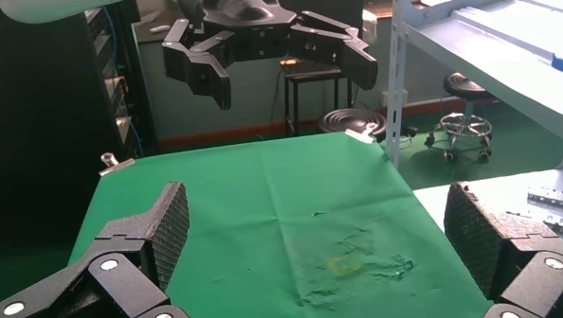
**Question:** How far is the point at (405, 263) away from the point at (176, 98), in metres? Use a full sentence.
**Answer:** The estimated distance from the point at (176, 98) to the point at (405, 263) is 1.96m.

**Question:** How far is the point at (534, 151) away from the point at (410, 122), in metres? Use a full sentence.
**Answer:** The estimated distance from the point at (410, 122) to the point at (534, 151) is 0.73m.

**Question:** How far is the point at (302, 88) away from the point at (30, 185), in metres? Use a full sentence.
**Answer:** The estimated distance from the point at (30, 185) to the point at (302, 88) is 1.43m.

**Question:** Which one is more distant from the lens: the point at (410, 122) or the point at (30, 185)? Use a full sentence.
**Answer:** For the point at (410, 122) versus the point at (30, 185), the deeper object is the point at (410, 122).

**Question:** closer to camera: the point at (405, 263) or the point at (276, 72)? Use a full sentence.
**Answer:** Looking at the point at (405, 263) and the point at (276, 72), what sits nearer the lens is the point at (405, 263).

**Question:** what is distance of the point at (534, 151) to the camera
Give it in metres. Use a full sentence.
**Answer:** Seen from the camera, the point at (534, 151) lies at a depth of 2.30m.

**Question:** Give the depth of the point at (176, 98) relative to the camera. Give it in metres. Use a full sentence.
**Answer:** The distance from the camera to the point at (176, 98) is 2.33m.

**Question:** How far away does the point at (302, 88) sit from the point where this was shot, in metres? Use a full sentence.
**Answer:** The depth of the point at (302, 88) is 2.39m.

